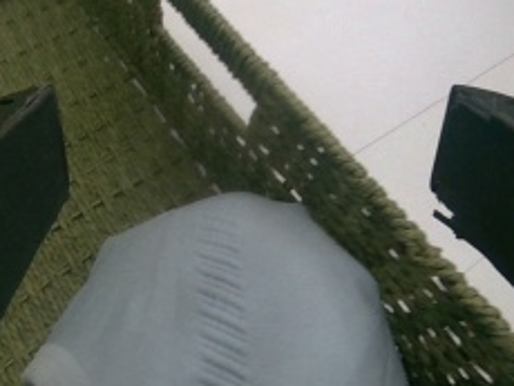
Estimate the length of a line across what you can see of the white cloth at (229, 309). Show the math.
Physical size ≈ 11.1 cm
Opposite edges: (68, 309), (381, 309)
Size in pixels = 381 − 68 = 313 px
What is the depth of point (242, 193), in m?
0.209
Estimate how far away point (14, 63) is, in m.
0.315
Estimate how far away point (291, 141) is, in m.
0.184
